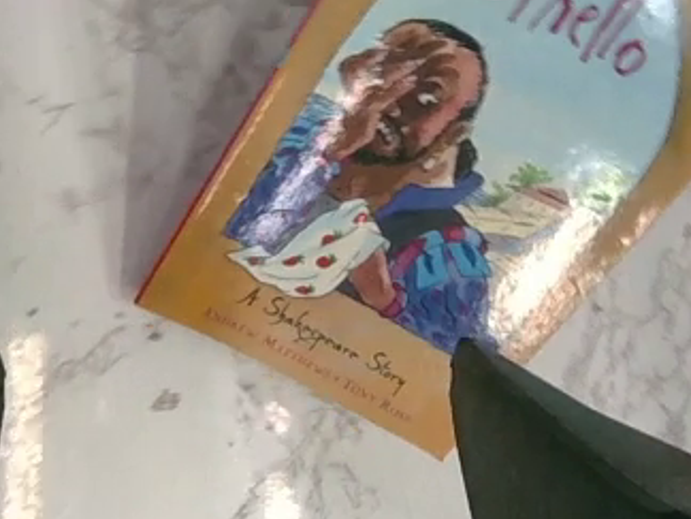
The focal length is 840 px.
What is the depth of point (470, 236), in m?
0.270
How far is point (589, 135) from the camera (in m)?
0.255
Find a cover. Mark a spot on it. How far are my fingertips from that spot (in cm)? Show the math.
Where the fingertips would meet: at (224, 364), depth ≈ 14.9 cm
Cover: at (493, 97), depth ≈ 25.2 cm
Forward = object depth − fingertip depth = 25.2 − 14.9 = 10.3 cm
Right of the fingertips ≈ 8.0 cm
Down from the fingertips ≈ -6.8 cm
Straight-line distance = √(forward² + right² + down²) = √(10.3² + 8.0² + (-6.8)²) = 14.7 cm
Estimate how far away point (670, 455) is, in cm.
9.2
